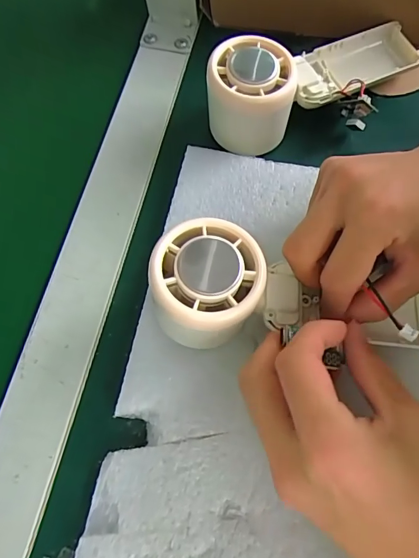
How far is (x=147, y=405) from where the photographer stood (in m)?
0.233

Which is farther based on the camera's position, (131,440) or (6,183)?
(6,183)

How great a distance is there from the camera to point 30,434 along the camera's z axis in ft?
0.785

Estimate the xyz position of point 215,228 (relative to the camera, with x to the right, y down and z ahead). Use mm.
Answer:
(4, -26, 210)

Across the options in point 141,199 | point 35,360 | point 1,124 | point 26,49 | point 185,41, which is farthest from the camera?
point 1,124

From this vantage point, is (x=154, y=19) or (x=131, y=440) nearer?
(x=131, y=440)

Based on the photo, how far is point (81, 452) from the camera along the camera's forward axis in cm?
23.8

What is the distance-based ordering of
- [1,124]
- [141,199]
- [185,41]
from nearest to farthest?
[141,199], [185,41], [1,124]

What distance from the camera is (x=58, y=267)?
27.3cm

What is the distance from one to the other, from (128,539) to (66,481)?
0.046 metres

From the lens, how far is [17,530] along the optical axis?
0.752 ft

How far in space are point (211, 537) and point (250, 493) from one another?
0.090 feet

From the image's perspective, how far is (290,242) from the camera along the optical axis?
208 millimetres

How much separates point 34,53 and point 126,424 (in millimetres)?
470

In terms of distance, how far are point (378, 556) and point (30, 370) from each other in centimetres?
20.0

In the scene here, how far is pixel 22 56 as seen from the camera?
0.518 meters

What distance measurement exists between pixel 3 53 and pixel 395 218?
52.4 centimetres

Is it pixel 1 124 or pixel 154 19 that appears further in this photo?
pixel 1 124

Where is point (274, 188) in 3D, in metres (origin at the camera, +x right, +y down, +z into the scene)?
(0.044, -0.060, 0.274)

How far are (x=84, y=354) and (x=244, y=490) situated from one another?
11.9cm

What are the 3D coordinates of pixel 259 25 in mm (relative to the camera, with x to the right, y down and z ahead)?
(41, -203, 327)

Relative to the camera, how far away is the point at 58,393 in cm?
24.9

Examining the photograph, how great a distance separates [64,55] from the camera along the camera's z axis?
517 millimetres
